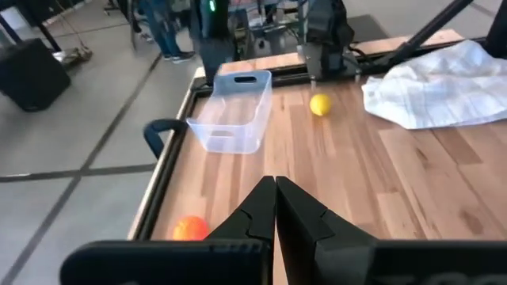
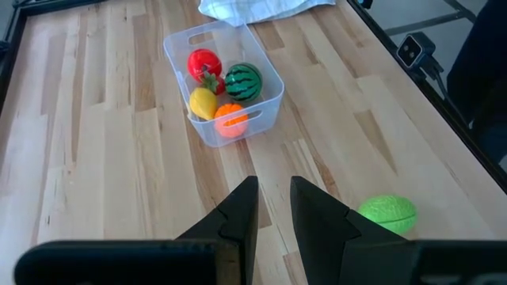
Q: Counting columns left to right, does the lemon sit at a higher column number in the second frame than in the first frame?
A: no
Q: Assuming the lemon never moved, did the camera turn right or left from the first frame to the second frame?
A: right
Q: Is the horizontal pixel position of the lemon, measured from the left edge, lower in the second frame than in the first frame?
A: yes
